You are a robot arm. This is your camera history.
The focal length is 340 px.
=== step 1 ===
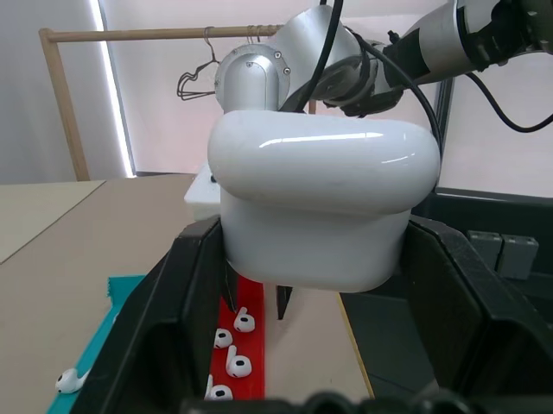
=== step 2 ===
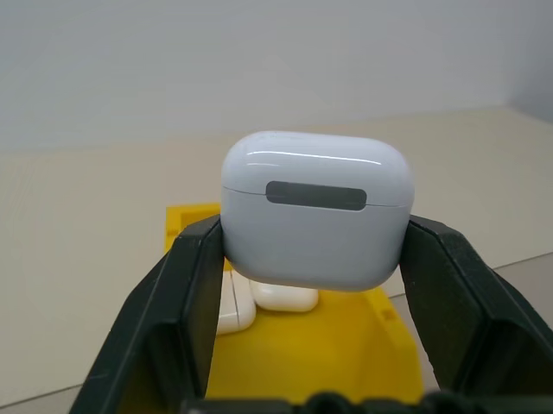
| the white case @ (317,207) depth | 0.083 m |
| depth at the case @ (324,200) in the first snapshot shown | 0.076 m |
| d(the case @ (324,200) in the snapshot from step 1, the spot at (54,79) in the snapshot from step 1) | 1.015 m |
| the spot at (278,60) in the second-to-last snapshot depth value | 0.270 m |
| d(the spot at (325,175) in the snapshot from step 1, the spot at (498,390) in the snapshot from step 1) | 0.053 m |
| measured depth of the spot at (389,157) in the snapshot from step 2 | 0.081 m |
